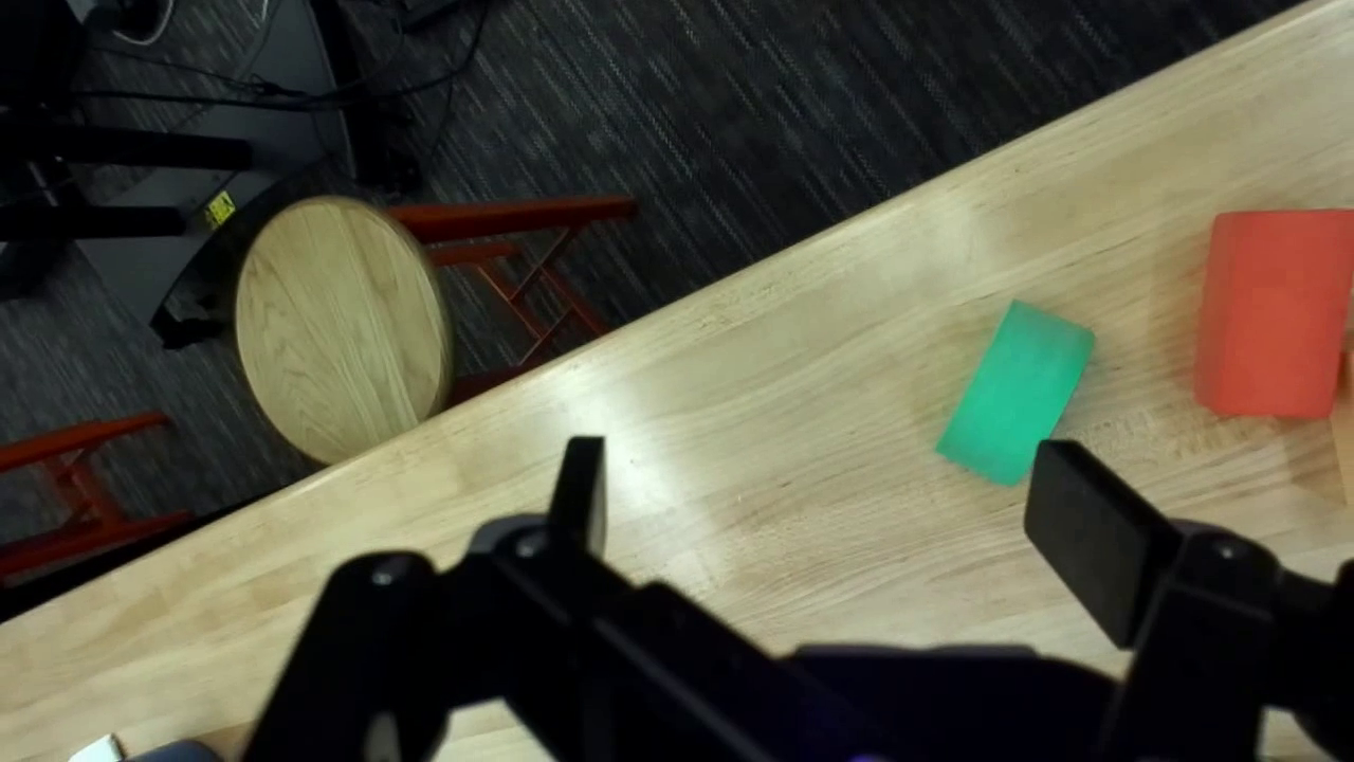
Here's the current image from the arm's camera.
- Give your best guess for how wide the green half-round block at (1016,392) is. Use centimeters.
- 3.8cm.
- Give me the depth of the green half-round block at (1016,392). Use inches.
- 12.7in.
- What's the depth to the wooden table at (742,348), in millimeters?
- 404mm.
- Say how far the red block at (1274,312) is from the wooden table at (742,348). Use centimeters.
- 22.0cm.
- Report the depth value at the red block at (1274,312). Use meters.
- 0.285m.
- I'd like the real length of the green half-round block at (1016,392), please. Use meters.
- 0.076m.
